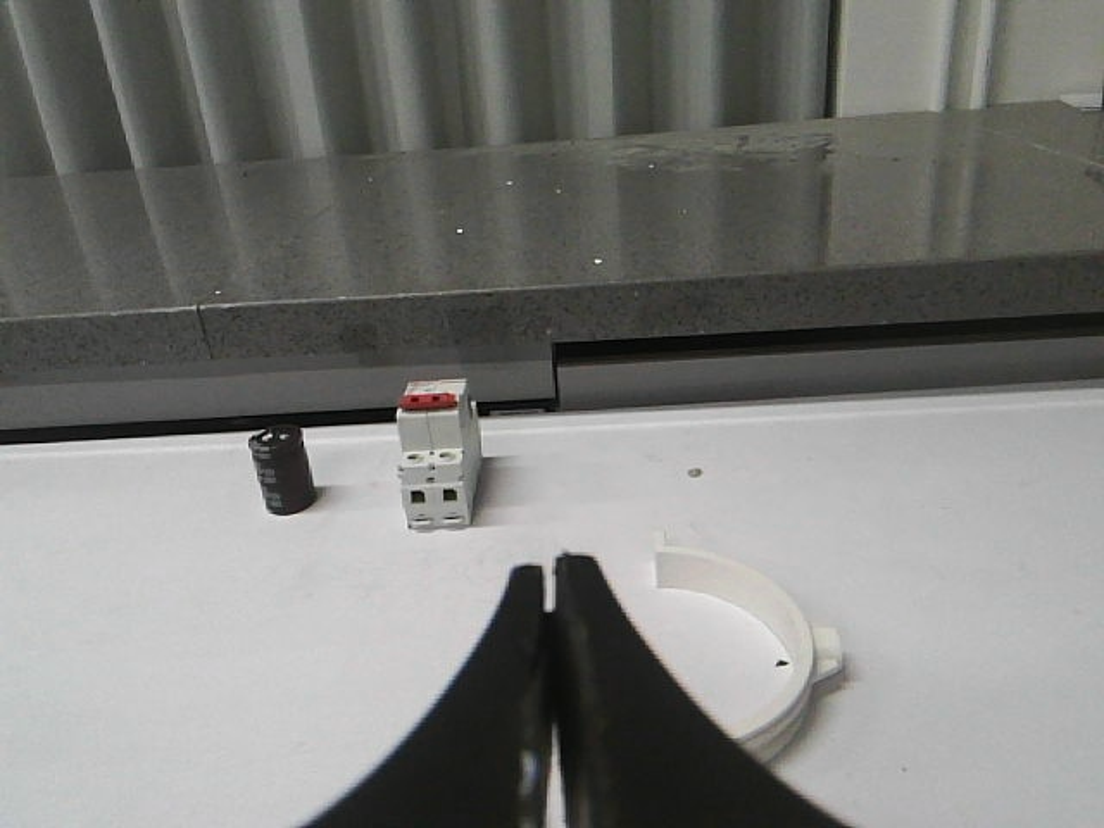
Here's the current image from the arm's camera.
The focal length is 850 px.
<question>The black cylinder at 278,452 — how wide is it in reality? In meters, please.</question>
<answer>roughly 0.029m</answer>
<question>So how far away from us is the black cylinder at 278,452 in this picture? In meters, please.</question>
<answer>It's 0.490m away.</answer>
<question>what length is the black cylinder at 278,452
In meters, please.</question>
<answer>Probably 0.053m.</answer>
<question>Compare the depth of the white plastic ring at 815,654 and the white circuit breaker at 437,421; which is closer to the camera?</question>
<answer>The white plastic ring.</answer>
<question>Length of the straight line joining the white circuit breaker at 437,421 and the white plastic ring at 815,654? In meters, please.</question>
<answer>I'd say 0.225m.</answer>
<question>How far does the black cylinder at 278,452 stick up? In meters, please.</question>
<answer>It's 0.047m tall.</answer>
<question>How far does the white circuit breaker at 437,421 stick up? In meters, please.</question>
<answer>Its top is 0.071m up.</answer>
